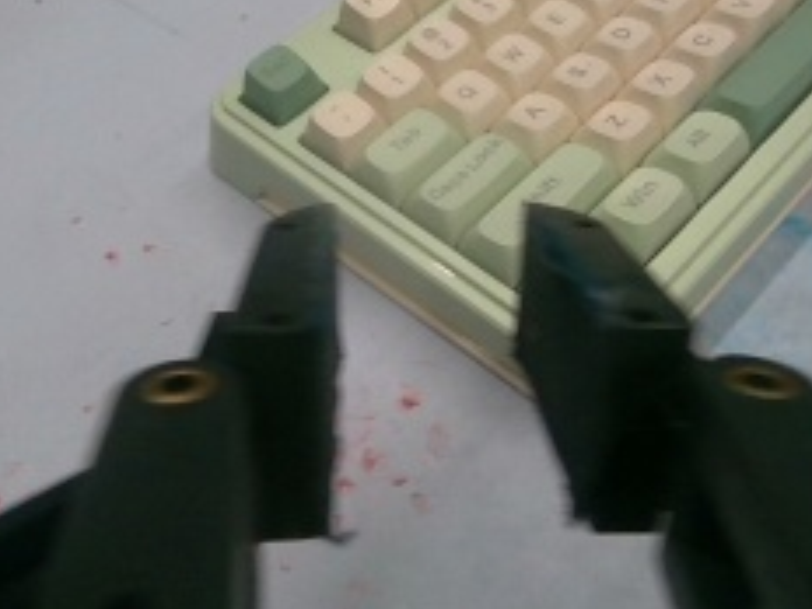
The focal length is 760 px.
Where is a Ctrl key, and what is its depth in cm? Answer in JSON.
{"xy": [649, 208], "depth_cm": 17.4}
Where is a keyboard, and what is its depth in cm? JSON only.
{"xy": [621, 61], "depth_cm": 20.3}
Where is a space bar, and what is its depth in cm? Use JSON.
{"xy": [778, 75], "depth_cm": 19.1}
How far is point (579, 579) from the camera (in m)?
0.160
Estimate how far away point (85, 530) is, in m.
0.061
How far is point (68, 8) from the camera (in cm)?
32.2
